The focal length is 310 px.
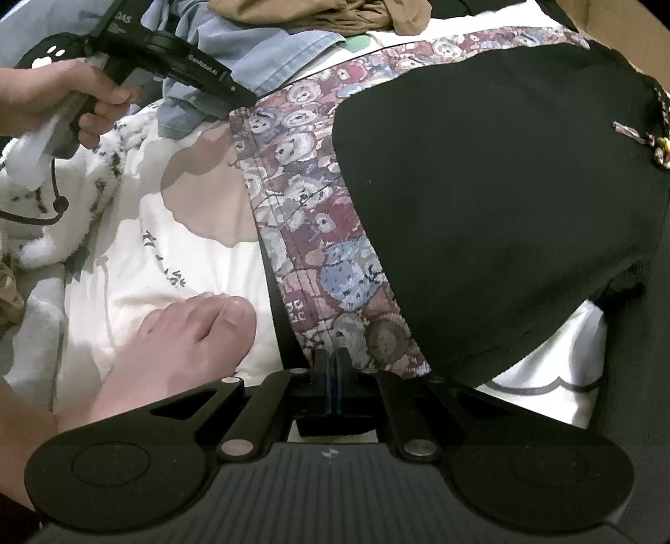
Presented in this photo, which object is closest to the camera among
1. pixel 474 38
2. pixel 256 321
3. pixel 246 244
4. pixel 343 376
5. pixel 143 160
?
pixel 343 376

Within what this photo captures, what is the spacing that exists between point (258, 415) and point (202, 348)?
13.0 cm

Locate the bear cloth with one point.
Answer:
[301,217]

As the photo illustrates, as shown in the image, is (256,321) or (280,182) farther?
(280,182)

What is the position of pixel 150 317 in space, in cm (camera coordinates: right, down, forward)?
(-14.1, 2.5, 21.1)

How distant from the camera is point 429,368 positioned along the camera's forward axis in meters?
0.14

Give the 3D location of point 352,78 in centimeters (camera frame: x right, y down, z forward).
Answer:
(2.2, -22.1, 27.8)

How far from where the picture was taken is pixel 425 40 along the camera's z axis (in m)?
0.28

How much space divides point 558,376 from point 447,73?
280 millimetres

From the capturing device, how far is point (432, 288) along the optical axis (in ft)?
0.51

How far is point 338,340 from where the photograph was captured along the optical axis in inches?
6.37

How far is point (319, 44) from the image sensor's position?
303 millimetres

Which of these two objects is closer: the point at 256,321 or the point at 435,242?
the point at 435,242

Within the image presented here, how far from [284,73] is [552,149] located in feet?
0.99

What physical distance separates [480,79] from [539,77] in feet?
0.23

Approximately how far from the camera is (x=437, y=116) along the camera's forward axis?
0.694ft

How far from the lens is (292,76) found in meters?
0.32

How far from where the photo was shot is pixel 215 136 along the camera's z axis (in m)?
0.31

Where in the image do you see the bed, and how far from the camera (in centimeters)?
(201, 251), 23.2 centimeters
